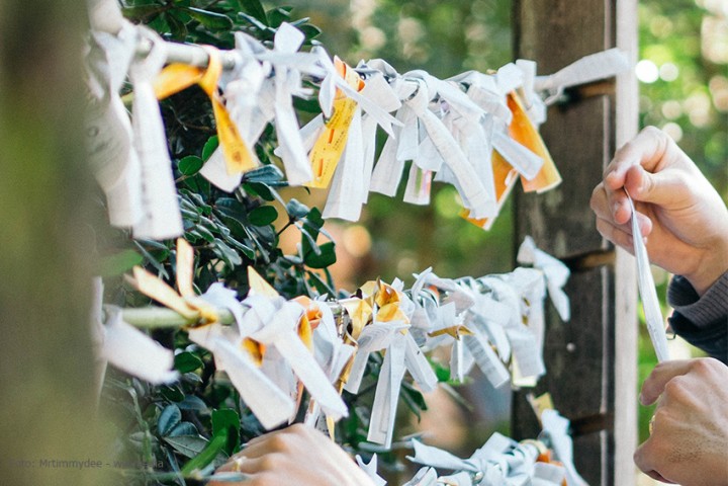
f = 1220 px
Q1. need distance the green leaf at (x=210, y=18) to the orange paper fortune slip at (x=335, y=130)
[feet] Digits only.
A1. 0.6

